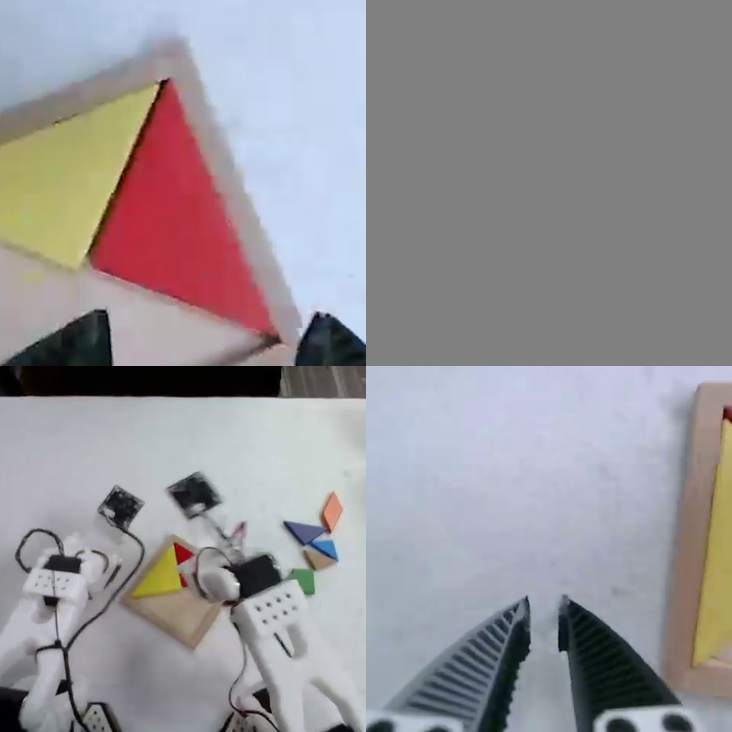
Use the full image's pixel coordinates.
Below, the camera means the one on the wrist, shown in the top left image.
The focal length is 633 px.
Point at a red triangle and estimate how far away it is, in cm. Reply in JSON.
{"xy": [169, 217], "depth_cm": 22.0}
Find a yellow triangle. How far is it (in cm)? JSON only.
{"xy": [42, 175], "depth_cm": 21.9}
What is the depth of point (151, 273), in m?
0.220
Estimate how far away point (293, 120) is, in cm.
22.5
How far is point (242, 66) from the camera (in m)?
0.224
